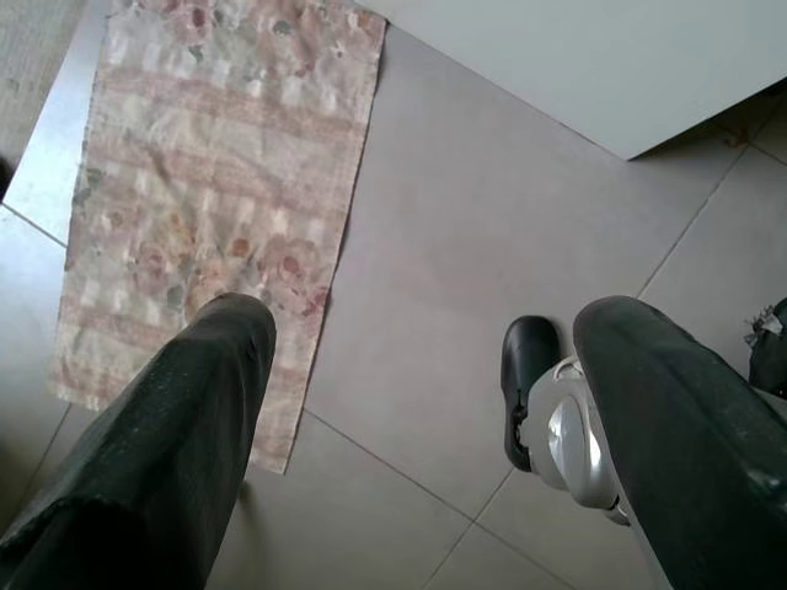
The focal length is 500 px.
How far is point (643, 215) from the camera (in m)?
0.599
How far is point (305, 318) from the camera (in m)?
0.662
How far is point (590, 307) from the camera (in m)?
0.102
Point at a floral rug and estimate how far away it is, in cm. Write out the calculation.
Location: (209, 186)
Opposite edges: (76, 185), (341, 243)
Apparent span = √((341 - 76)² + (243 - 185)²) = 271 px
True span ≈ 38.0 cm
Depth = focal length × true span / apparent span = 500 × 38.0 / 271 = 70.1 cm
